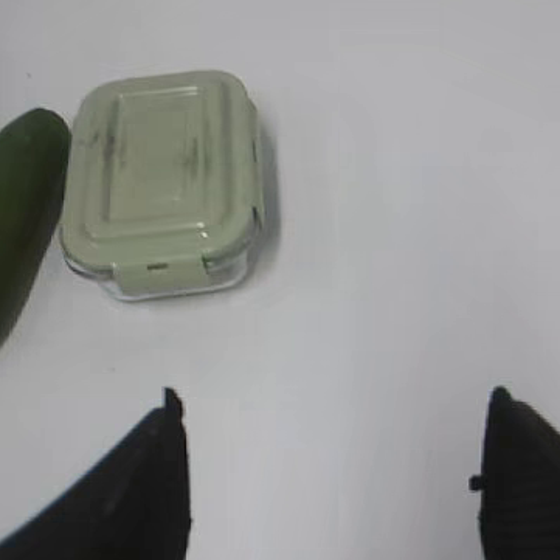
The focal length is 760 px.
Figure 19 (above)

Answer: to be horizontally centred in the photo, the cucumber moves right.
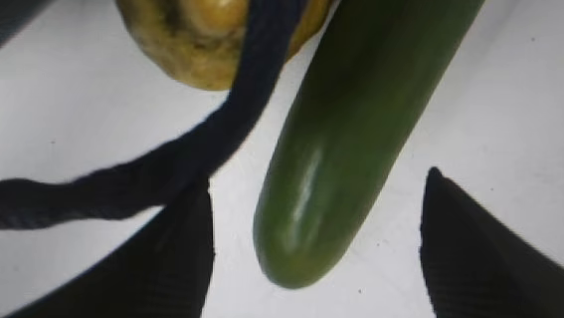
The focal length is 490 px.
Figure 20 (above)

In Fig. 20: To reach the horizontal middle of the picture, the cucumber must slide left.
